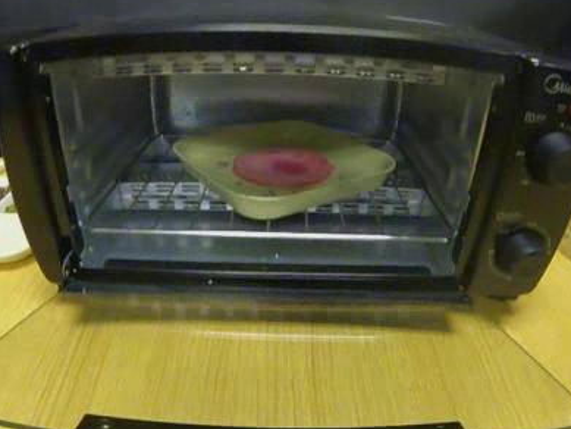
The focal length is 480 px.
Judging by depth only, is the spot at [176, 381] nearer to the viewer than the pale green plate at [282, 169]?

Yes.

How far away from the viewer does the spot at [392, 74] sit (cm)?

23.4 centimetres.

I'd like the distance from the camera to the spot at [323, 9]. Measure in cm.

54.0 centimetres.

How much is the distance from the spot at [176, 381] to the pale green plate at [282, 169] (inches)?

8.0 inches.

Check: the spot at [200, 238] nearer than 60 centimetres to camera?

Yes.

